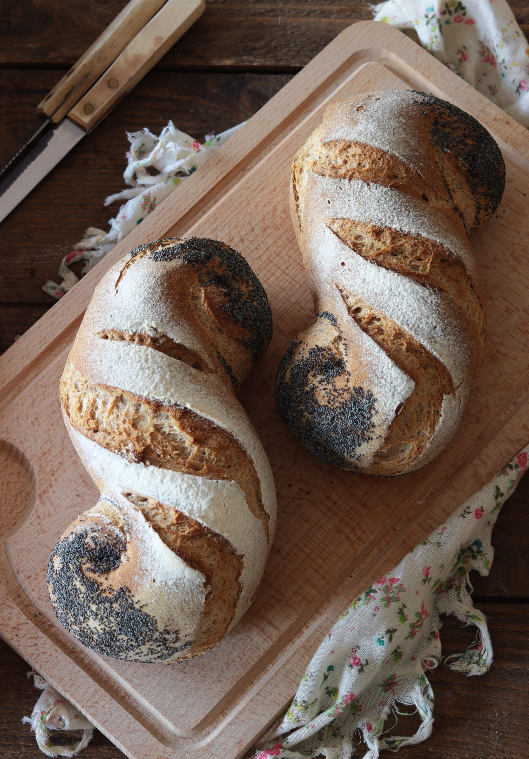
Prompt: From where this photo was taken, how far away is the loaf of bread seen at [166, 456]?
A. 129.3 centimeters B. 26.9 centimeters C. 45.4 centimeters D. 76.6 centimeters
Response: C

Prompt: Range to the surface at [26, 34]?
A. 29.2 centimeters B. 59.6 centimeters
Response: B

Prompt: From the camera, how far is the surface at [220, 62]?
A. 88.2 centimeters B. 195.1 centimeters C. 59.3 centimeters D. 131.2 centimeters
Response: C

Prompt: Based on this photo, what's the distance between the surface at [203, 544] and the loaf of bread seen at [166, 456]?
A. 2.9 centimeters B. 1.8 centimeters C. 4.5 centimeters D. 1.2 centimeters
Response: C

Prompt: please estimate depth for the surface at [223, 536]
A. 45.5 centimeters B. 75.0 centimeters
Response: A

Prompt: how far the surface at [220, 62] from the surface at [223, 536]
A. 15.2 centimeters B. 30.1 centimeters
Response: B

